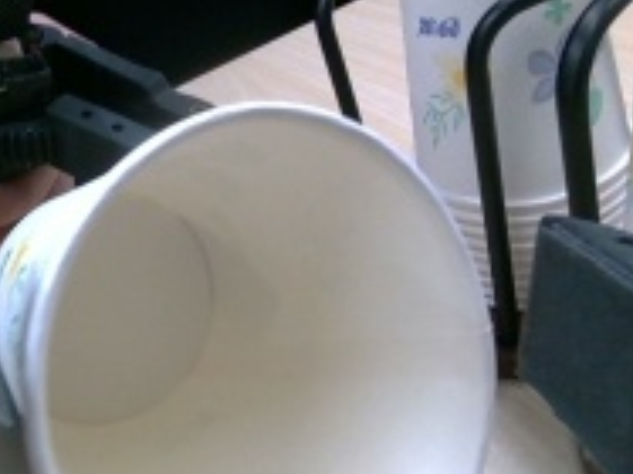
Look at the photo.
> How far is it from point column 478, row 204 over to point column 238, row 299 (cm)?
12.1 centimetres
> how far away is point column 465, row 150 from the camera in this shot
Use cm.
24.5 centimetres
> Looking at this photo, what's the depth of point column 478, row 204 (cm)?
25.2 centimetres
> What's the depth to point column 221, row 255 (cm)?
15.3 centimetres
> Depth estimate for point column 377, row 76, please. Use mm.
477 millimetres
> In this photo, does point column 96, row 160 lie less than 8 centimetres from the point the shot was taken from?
No
